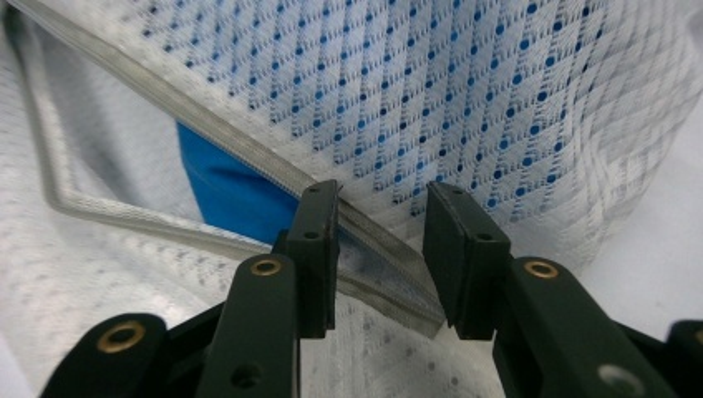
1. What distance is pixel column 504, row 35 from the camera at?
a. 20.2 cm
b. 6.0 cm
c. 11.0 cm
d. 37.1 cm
c
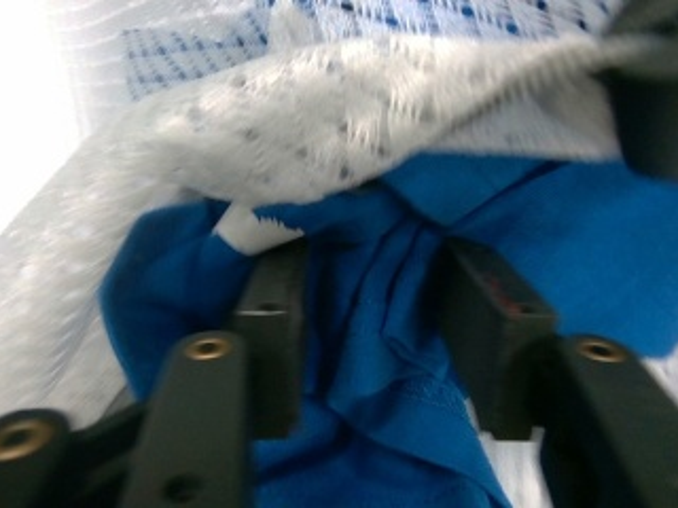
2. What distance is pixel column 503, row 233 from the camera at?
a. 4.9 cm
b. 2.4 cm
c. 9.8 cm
c
